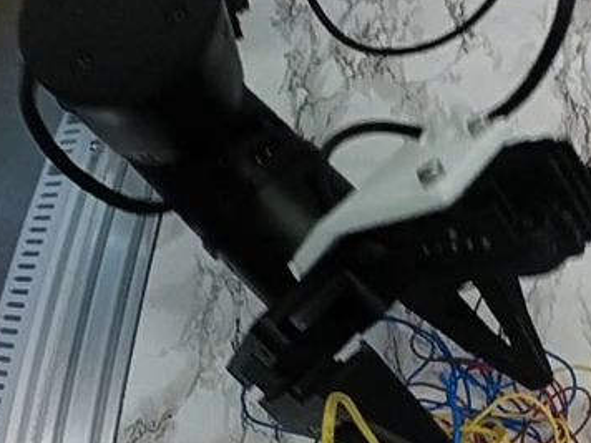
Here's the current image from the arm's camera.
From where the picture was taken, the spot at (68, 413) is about 14 in away.
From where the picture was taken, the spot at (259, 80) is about 19 in away.
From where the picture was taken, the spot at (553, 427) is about 11 in away.
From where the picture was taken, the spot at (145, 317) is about 15 in away.
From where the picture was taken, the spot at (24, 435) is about 14 in away.
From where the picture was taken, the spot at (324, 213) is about 8 in away.
